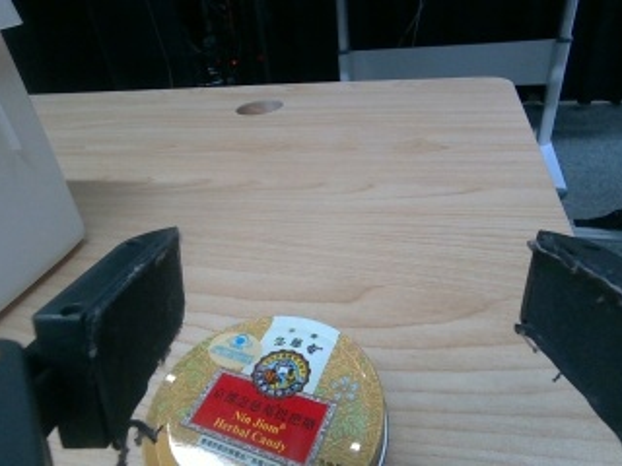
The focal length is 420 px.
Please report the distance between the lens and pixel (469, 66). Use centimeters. That's 143.1 cm.
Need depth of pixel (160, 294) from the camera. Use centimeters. Close to 8.5 cm.
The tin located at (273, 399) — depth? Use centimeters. 12.4 cm from the camera.
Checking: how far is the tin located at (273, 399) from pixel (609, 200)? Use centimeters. Somewhere around 153.4 cm.
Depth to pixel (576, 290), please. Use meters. 0.076 m, roughly.
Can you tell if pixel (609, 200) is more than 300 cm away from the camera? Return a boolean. False
